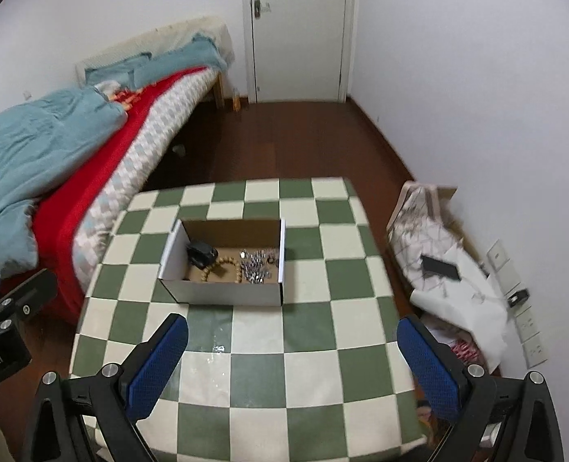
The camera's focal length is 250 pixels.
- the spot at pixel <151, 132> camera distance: 83.1 centimeters
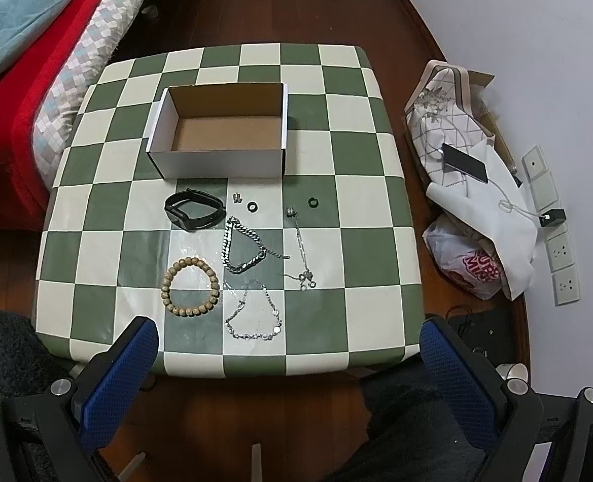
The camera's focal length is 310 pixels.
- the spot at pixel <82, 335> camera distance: 34.5 centimeters
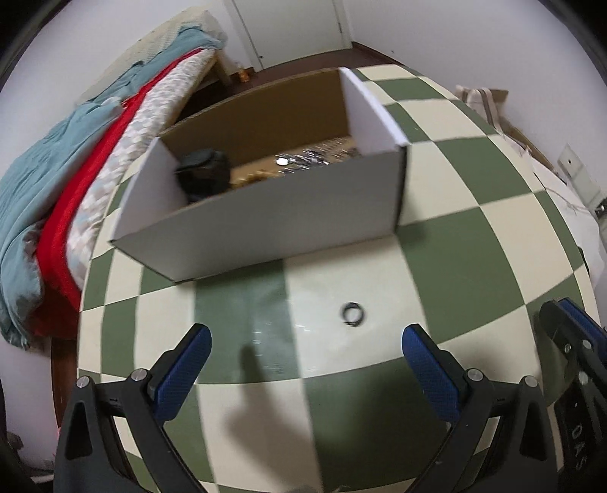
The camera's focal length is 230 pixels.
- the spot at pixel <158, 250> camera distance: 12.7 centimeters
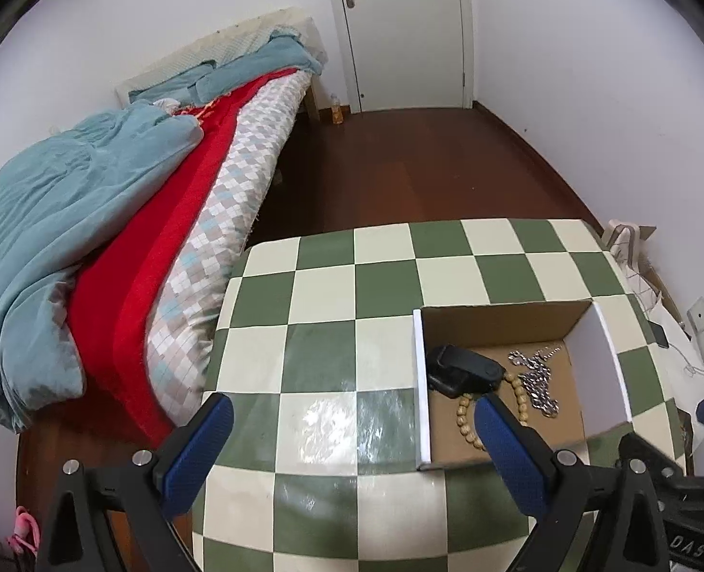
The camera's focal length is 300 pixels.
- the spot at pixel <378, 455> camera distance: 22.5 centimeters
